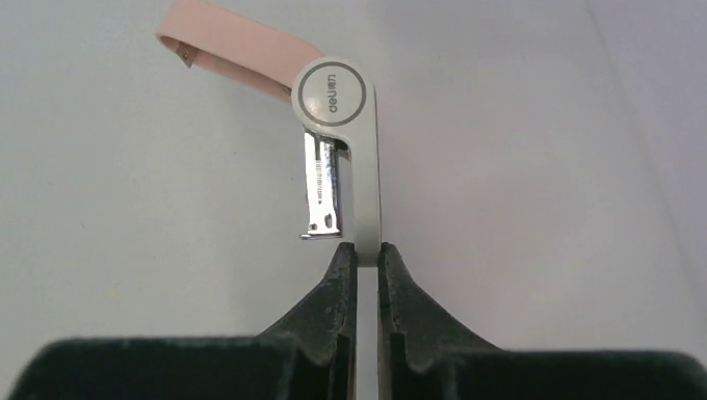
Point x=178, y=141 is how far from the camera?
[A] 38.7 cm
[B] 21.9 cm
Answer: B
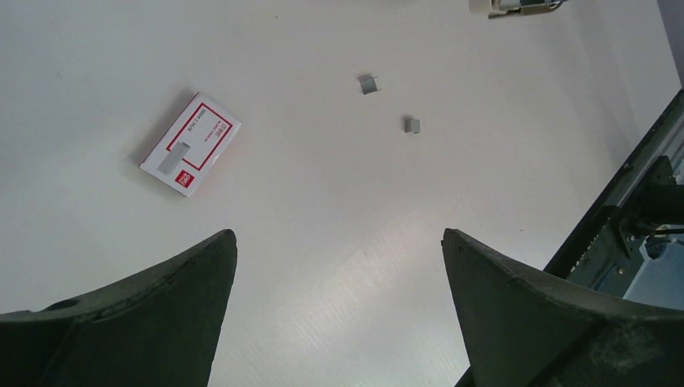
Point x=452, y=321 is how far from the camera?
[A] 8.7 cm
[B] 14.2 cm
[C] 23.2 cm
[D] 37.9 cm
Answer: D
